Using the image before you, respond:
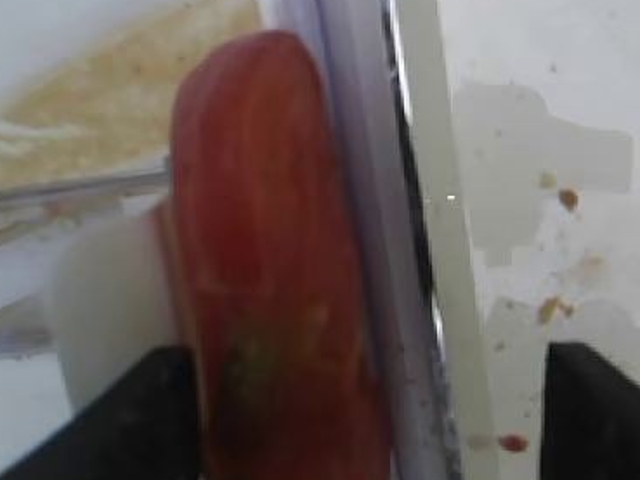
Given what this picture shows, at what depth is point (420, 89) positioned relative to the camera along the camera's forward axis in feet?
0.53

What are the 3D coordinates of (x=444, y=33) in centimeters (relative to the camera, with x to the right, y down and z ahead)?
(2.3, -3.9, 15.7)

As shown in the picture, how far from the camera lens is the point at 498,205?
16.7 cm

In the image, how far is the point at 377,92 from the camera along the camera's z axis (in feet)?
0.53

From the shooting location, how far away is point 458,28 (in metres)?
0.16

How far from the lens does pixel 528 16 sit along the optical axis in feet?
0.51

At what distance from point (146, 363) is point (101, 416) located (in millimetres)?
16

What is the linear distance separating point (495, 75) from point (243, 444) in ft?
0.27

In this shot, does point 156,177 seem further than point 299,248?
Yes

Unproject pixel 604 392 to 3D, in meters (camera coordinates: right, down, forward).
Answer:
(0.033, 0.018, 0.099)

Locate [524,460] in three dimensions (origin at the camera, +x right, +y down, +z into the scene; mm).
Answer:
(44, 48, 184)

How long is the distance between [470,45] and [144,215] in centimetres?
7.1

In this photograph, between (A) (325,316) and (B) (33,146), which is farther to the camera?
(B) (33,146)

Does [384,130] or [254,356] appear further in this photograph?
[384,130]

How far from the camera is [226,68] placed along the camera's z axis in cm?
12.5

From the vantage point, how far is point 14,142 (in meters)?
0.17

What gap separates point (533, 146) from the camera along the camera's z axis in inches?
6.40

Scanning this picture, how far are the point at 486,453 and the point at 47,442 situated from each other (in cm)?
11.5

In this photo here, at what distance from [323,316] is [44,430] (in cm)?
9.6

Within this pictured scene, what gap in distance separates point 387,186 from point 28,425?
0.10 meters

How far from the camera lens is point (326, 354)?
0.13 m
